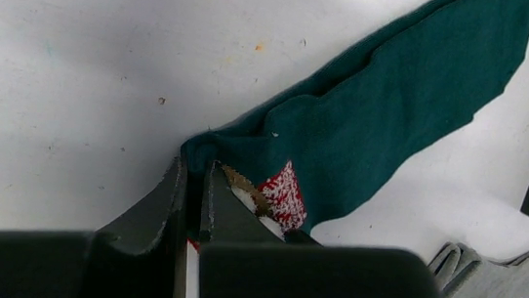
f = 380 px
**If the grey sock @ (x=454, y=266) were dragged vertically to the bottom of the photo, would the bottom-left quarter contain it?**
No.

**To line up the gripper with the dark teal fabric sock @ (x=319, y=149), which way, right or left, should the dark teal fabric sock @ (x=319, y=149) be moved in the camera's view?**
Left.

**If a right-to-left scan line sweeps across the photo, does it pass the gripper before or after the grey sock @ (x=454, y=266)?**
After.

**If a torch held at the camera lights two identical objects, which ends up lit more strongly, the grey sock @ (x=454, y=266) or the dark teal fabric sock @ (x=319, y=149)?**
The dark teal fabric sock.

